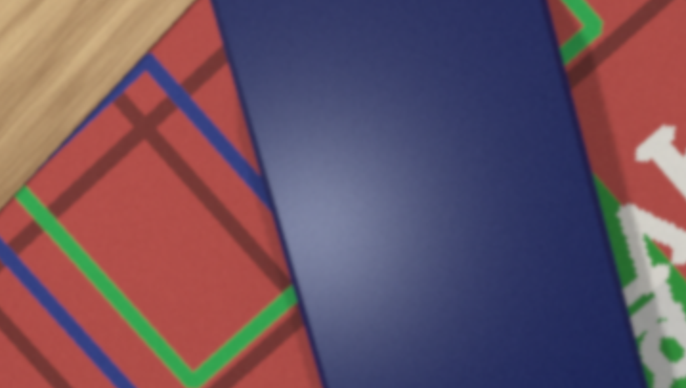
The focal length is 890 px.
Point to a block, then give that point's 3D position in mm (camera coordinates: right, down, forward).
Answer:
[434,197], at (11, 1, 102)

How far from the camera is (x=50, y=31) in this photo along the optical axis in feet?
0.417

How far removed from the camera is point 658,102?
116 mm

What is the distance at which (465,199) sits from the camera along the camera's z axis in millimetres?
101

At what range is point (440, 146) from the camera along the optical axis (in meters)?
0.101

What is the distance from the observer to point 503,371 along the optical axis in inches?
3.96
